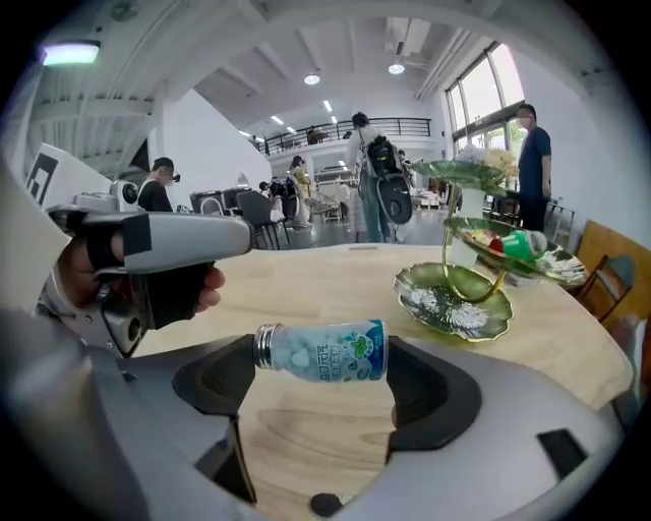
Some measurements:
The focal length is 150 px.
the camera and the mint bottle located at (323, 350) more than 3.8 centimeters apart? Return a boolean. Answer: True
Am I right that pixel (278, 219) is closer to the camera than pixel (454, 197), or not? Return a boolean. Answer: False
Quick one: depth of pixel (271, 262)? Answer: Depth: 59.3 centimeters.
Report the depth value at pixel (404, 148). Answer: Looks like 437.9 centimeters.
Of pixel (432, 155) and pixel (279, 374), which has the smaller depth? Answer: Pixel (279, 374) is nearer.
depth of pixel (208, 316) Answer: Around 31.8 centimeters.
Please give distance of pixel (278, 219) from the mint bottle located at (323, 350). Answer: 197.6 centimeters or so.
